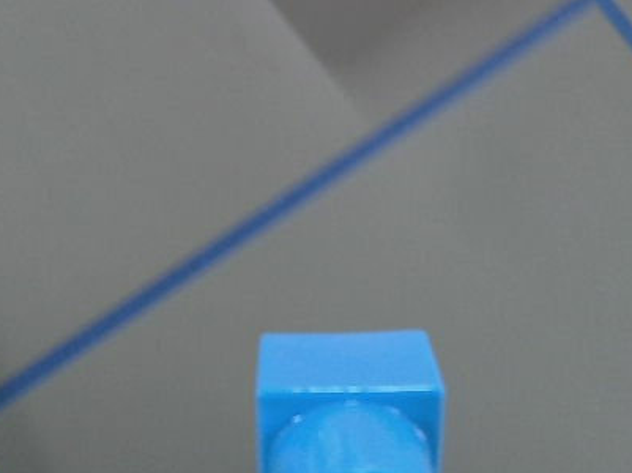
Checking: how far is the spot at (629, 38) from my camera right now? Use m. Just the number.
0.403
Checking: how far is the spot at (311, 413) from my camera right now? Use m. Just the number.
0.143
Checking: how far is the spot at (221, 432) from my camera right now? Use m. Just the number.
0.360
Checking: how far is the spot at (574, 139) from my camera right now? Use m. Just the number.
0.392
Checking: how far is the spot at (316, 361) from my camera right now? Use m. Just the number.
0.154
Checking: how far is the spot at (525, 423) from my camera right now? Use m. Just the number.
0.368
